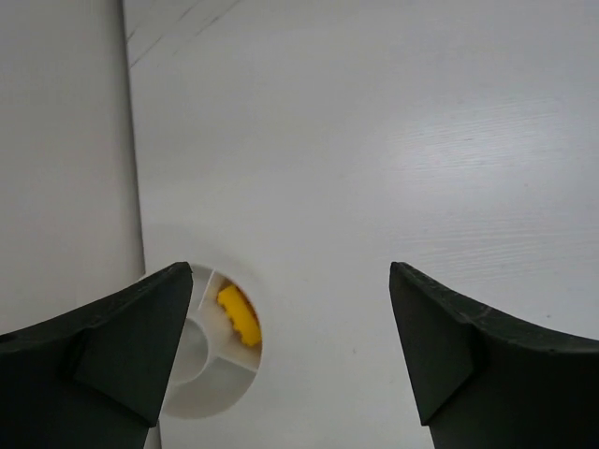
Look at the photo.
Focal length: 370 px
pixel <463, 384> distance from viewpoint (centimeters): 8
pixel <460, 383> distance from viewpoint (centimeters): 8
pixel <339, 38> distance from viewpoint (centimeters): 43
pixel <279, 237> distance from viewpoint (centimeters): 43
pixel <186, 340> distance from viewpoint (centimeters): 36
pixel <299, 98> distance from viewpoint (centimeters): 43
